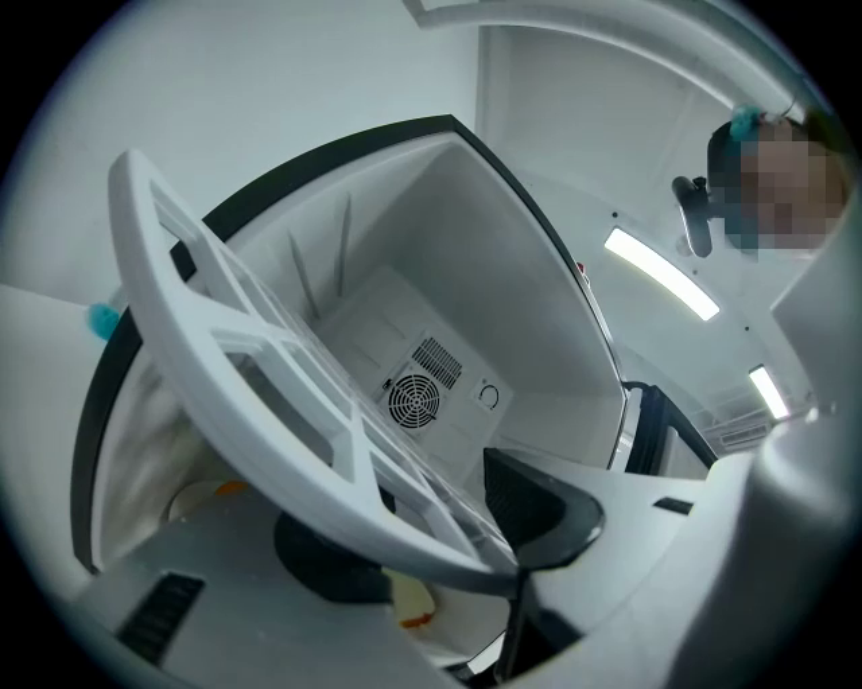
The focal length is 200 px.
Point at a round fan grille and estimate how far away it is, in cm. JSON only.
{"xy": [414, 399], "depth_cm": 28.3}
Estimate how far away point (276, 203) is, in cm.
6.1
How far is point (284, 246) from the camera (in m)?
0.079
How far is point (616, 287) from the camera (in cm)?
164.8
